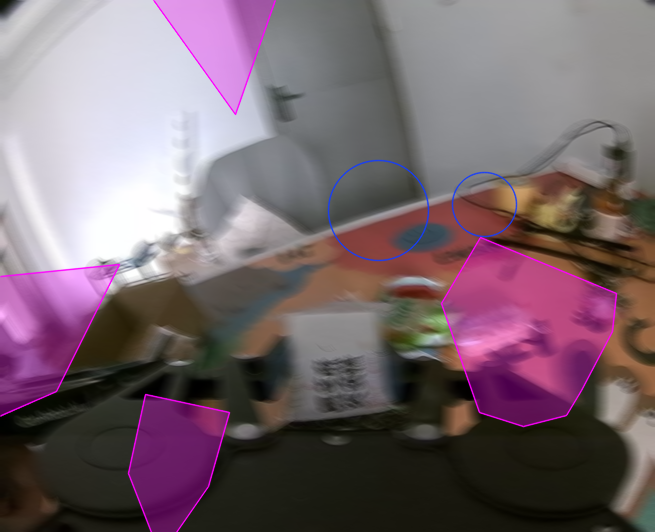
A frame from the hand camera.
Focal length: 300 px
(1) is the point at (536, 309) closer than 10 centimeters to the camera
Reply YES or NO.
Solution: NO.
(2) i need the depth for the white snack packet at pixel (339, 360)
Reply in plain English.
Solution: In this image, the depth of the white snack packet at pixel (339, 360) is roughly 12.4 centimeters.
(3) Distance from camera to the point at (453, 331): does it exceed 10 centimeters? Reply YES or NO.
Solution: YES.
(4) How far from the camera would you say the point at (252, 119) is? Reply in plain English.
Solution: The estimated depth of the point at (252, 119) from the camera is 168.4 centimeters.
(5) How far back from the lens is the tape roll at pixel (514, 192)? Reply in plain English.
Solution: From where the picture was taken, the tape roll at pixel (514, 192) is about 43.0 centimeters away.
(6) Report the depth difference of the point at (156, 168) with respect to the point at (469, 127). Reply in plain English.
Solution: The point at (156, 168) sits deeper in the scene than the point at (469, 127), by 52.9 centimeters.
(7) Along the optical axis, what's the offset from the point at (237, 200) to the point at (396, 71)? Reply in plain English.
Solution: With the point at (237, 200) set to zero depth, the point at (396, 71) sits at 53.9 centimeters.
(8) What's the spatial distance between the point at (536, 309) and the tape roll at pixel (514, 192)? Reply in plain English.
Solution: The straight-line distance between the point at (536, 309) and the tape roll at pixel (514, 192) is 23.5 centimeters.
